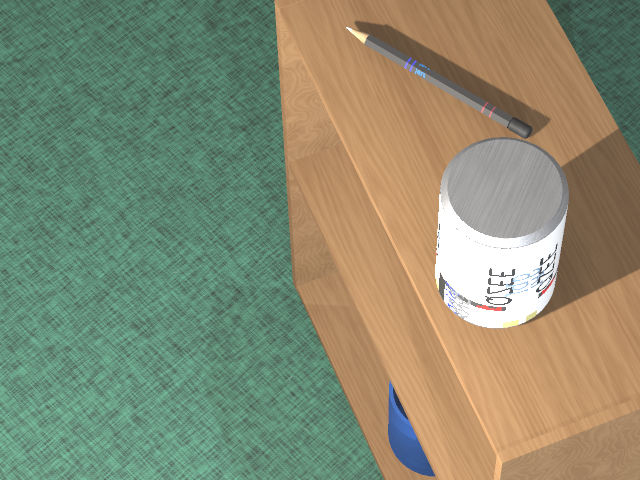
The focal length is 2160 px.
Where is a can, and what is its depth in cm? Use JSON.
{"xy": [500, 231], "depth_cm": 122.5}
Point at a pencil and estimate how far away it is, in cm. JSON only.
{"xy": [444, 84], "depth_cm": 139.5}
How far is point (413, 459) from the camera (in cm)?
168.2
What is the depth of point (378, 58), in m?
1.416
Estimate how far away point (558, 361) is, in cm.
130.7
